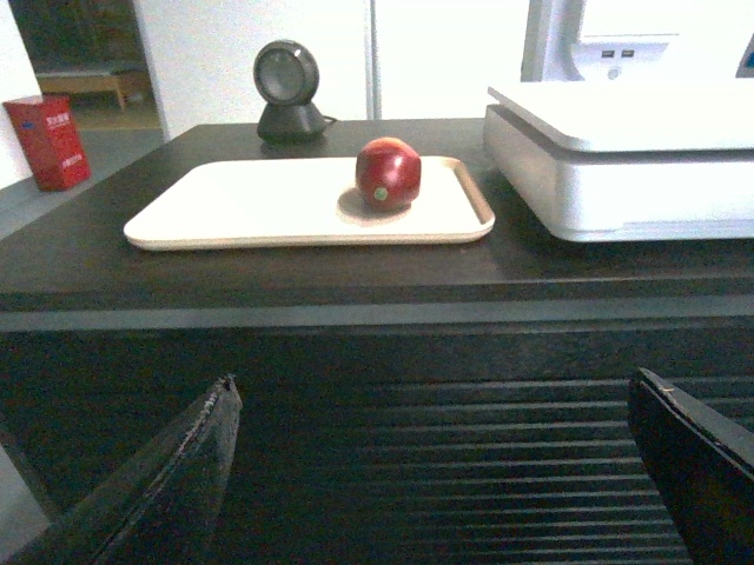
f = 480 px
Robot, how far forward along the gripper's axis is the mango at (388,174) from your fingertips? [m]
Roughly 0.319 metres
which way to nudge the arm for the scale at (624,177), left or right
Right
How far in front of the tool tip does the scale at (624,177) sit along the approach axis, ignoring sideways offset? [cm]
Roughly 22.8 centimetres
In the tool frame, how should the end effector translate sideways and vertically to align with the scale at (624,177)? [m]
0.147 metres to the right, 0.022 metres down
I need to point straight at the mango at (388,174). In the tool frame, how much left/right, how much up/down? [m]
0.007 metres to the left, 0.048 metres down
